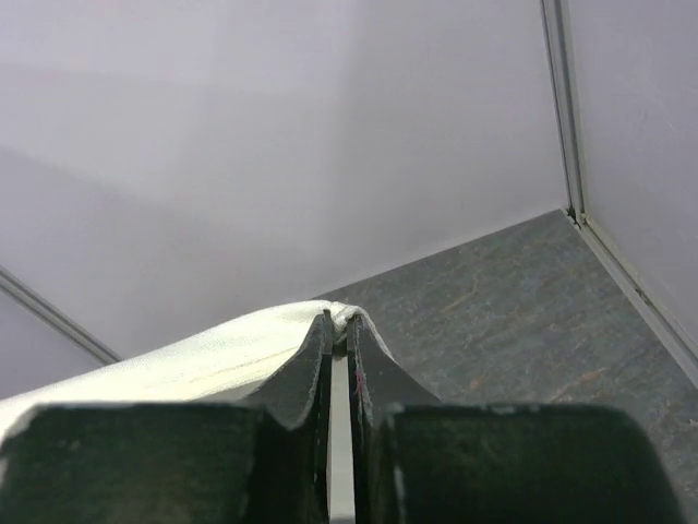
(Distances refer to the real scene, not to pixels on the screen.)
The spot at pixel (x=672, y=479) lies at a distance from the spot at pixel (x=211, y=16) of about 0.87 meters.
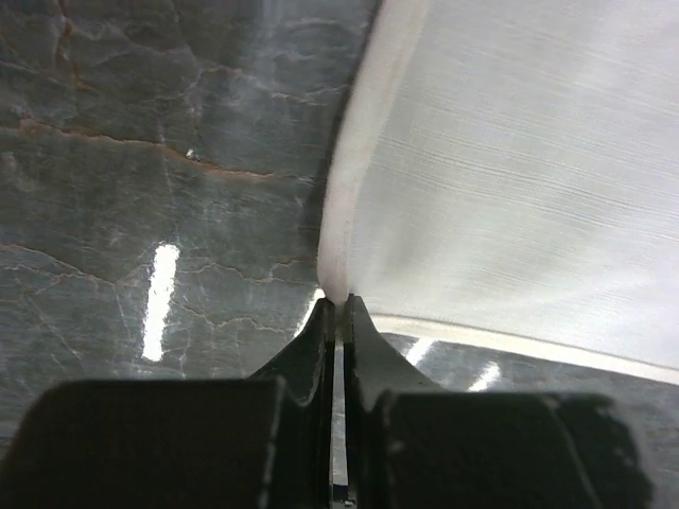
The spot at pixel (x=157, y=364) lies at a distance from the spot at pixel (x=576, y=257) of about 0.17 meters.
